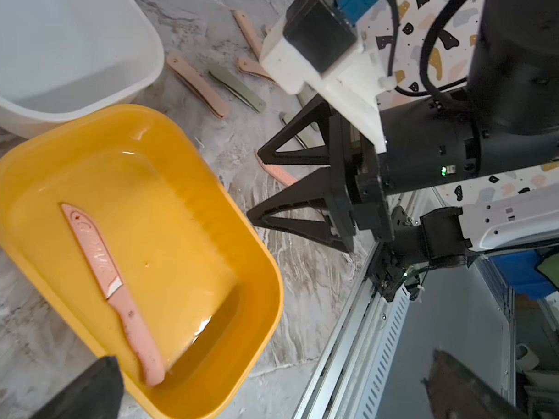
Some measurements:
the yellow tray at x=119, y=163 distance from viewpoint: 311 millimeters
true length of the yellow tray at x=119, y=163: 240 millimeters
